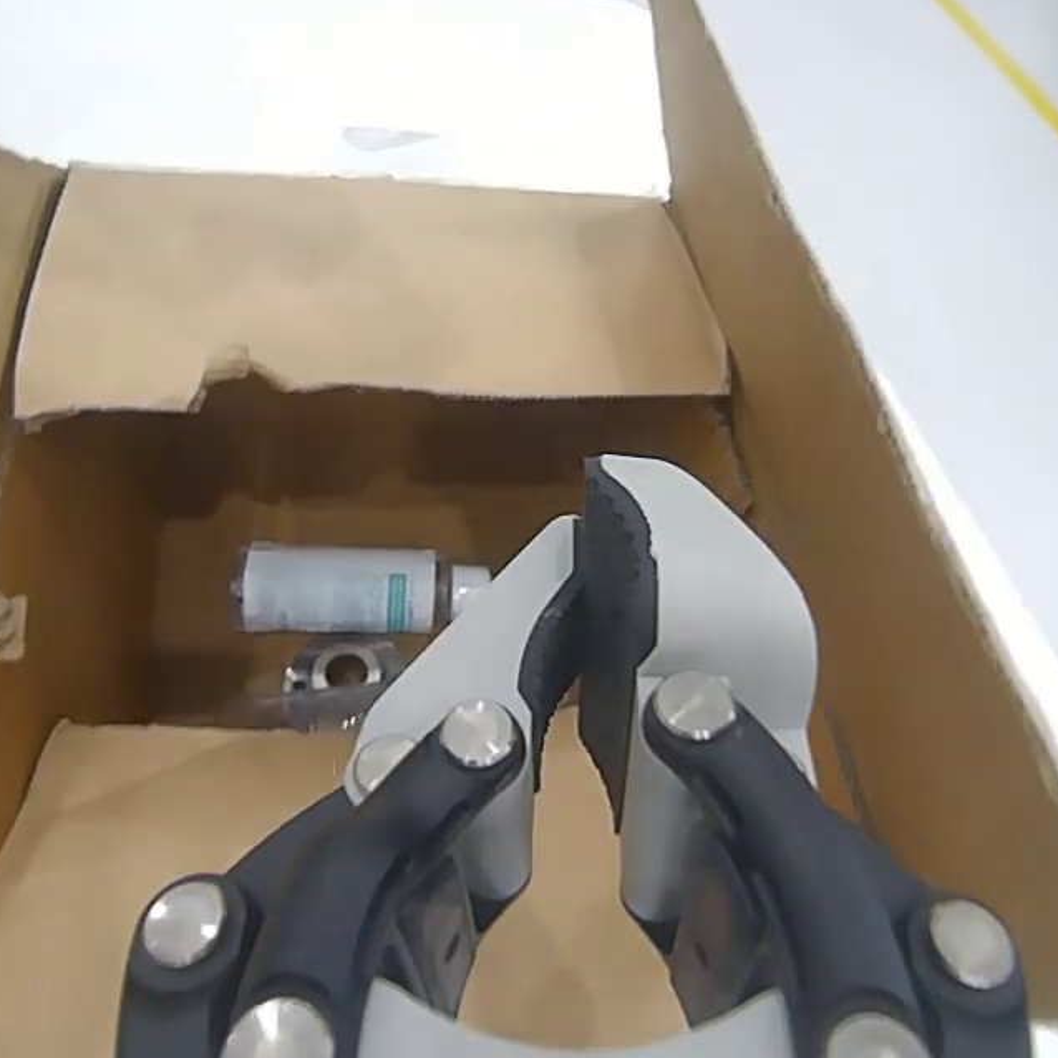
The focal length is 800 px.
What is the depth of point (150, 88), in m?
0.541
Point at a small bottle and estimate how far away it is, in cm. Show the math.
Location: (289, 587)
Edge pixels: (360, 631), (362, 549)
Span in the image = sqrt((362 - 360)**2 + (631 - 549)**2) = 82 px
Actual span ~ 3.7 cm
Distance from the camera = focal length * actual span / span in the image = 800 * 3.7 / 82 = 36.1 cm
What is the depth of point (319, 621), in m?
0.352
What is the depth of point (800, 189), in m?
1.689
